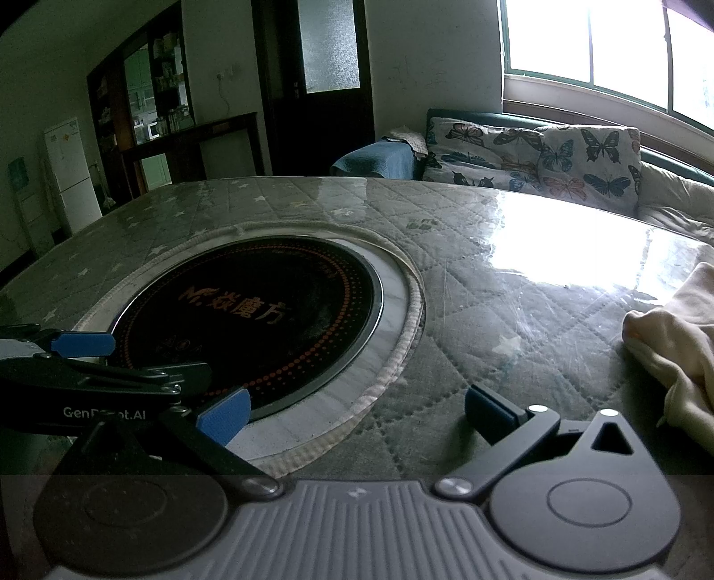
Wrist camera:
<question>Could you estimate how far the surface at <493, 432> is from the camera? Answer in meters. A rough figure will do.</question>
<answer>0.11</answer>
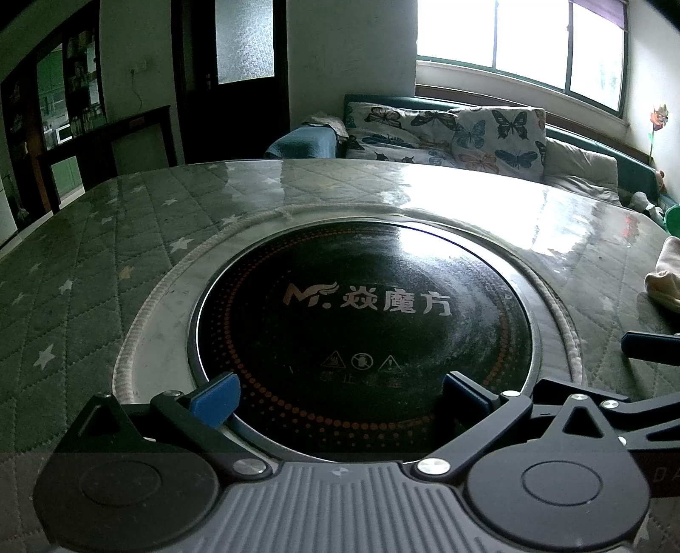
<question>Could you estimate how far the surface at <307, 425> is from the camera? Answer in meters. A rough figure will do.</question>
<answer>0.14</answer>
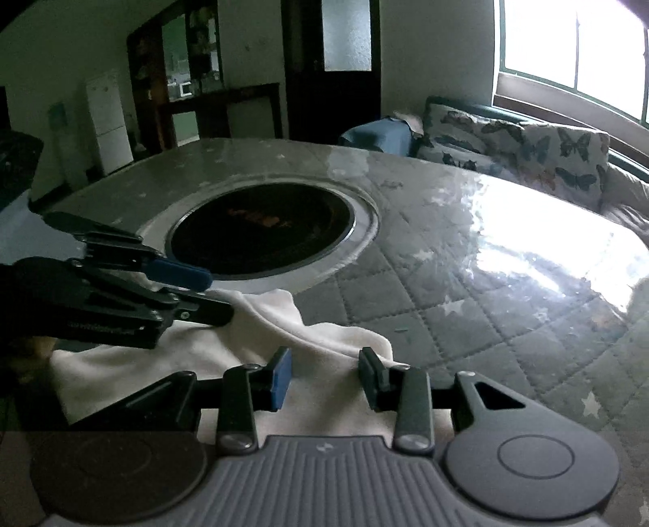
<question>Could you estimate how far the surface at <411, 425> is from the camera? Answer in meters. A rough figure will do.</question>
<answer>0.06</answer>
